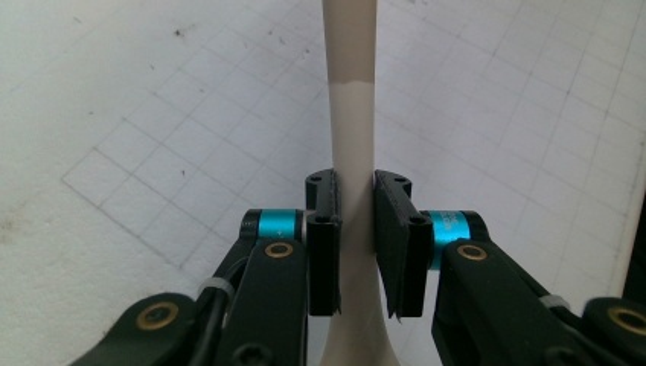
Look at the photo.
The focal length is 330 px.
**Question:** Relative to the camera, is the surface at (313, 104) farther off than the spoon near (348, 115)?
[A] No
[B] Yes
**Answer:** B

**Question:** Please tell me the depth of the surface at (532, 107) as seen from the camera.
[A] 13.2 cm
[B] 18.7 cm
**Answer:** B

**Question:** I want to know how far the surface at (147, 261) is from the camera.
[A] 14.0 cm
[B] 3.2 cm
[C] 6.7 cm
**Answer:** A

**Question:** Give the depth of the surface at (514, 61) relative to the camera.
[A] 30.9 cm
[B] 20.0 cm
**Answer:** B

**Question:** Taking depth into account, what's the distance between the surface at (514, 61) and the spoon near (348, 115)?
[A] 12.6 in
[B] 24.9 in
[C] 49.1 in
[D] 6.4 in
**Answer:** D

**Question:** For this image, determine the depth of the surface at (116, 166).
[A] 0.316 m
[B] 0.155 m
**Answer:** B

